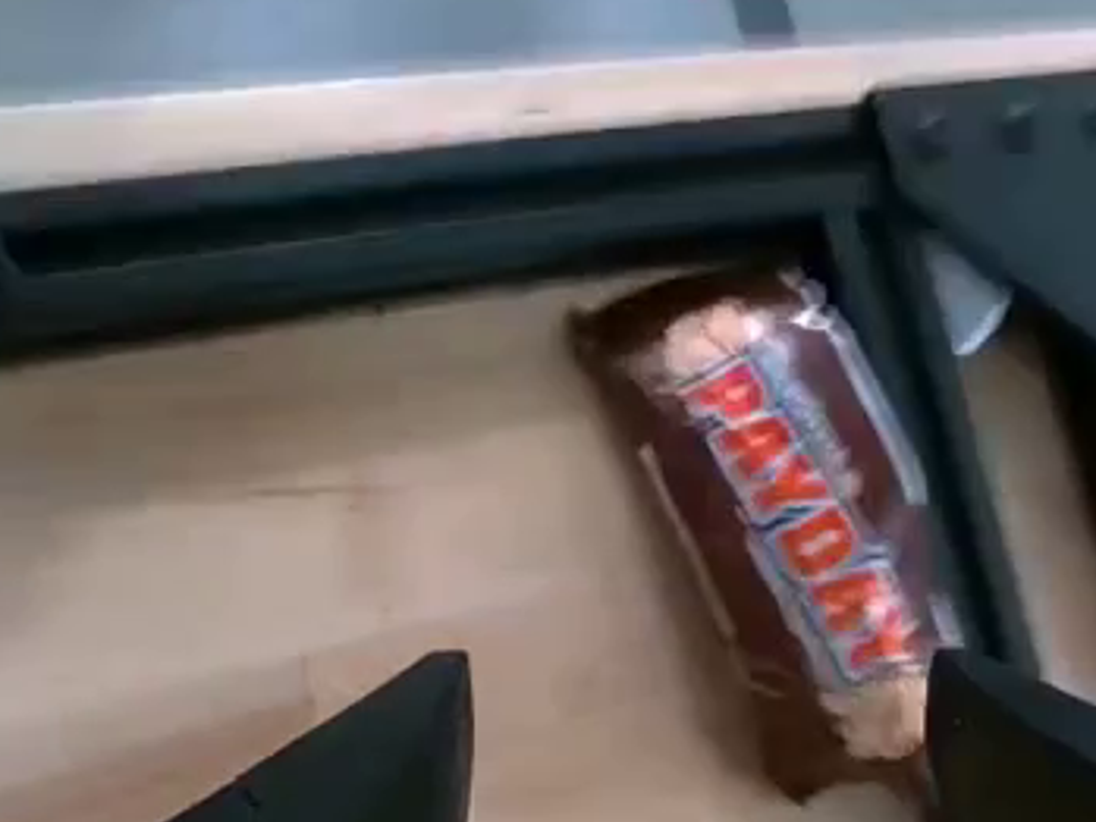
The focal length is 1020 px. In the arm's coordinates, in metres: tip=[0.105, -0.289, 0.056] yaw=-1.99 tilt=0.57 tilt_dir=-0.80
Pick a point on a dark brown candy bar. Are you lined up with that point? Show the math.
Dark brown candy bar: at (720, 359)
Where the gripper would land: (589, 689)
Offset right in the image: about 0.018 m
Offset up in the image: about 0.053 m
Image right, in the arm's axes = (cos(yaw), sin(yaw)) = (cos(-1.99), sin(-1.99)) = (-0.407, -0.913)
Image up, in the arm's axes = (-sin(yaw), cos(yaw)) = (0.913, -0.407)
Move = offset right * image right + offset up * image up = 0.018 * (-0.407, -0.913) + 0.053 * (0.913, -0.407) = (0.041, -0.038) m
New position = tip + move = (0.105, -0.289) + (0.041, -0.038) = (0.146, -0.327) m
Distance to move = sqrt(0.041^2 + (-0.038)^2) = 0.056 m
Lined up (within 0.02 m)? 0.056 >= 0.02, so no
